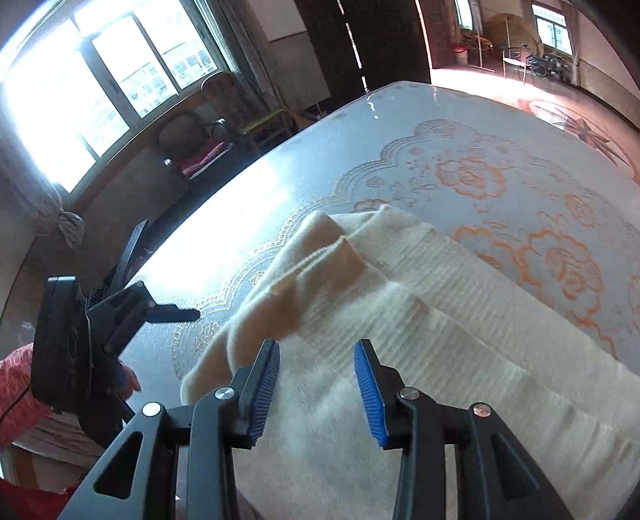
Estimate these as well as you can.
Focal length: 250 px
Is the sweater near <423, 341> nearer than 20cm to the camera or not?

Yes.

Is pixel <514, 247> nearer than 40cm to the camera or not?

Yes.

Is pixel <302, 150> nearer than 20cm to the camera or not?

No.

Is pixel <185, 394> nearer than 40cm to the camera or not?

Yes.

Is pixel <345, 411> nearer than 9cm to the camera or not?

No.

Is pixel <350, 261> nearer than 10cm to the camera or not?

No.

